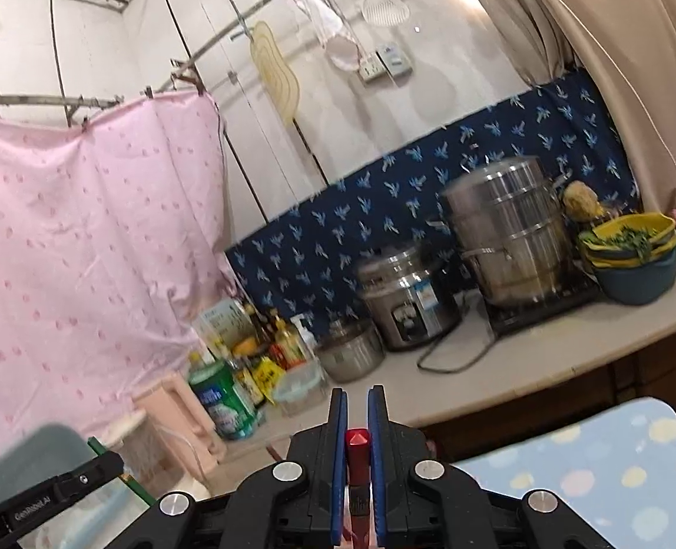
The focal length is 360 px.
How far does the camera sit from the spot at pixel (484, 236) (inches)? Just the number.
29.8

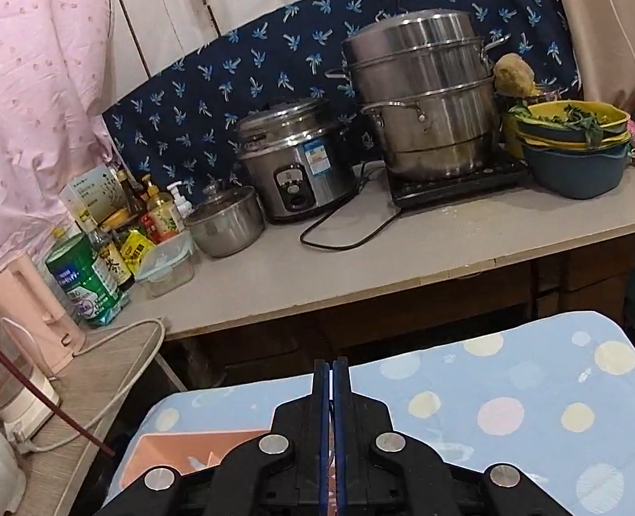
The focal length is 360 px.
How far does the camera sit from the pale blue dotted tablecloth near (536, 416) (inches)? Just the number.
11.2

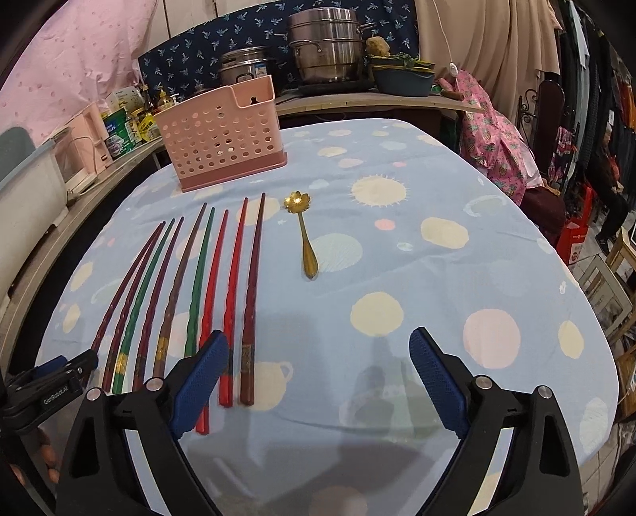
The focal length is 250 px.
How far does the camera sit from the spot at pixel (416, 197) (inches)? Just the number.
9.8

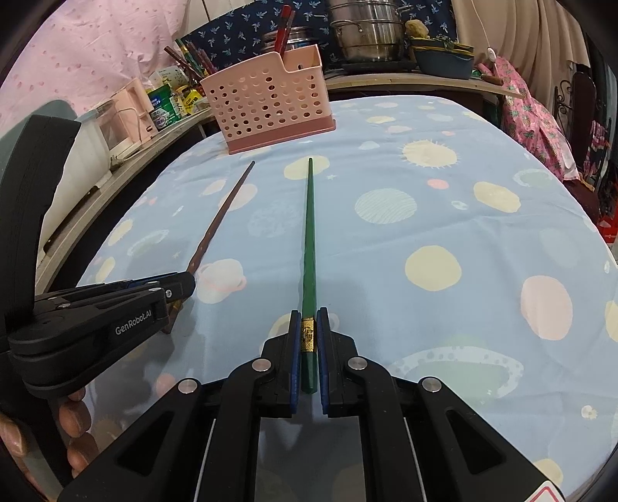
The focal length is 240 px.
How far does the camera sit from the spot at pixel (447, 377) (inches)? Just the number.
3.5

